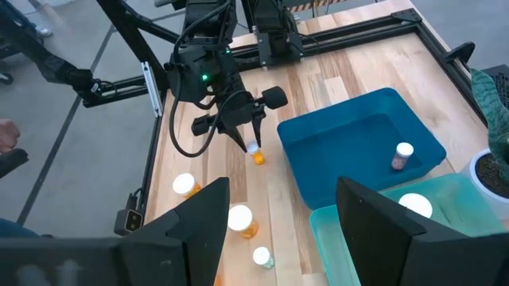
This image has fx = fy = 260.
Along the tool's pointing axis, how far past the tip is the white cap at (412, 201) (inches)? A rough figure will do. Say it as you would aloud.
ten inches
Could you estimate how far the bottle at (403, 148) is from the camera (inches)? A rough figure will do. Say it as you would aloud.
eighteen inches
Identify whether the end effector should move up or down in the wrist image to point at the white cap at (412, 201).
down
Is the bottle at (403, 148) left or right of the robot hand?
right
In this picture, the white cap at (412, 201) is left of the gripper or right?
right
